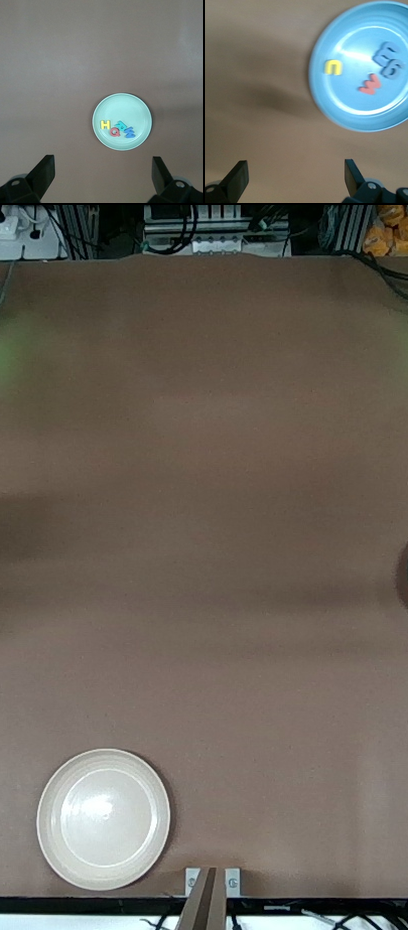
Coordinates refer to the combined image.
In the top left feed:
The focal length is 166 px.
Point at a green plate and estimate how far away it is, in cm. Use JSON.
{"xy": [123, 106], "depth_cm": 57.3}
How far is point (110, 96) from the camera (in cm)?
55.1
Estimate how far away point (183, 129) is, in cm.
58.3
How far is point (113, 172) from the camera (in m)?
0.617
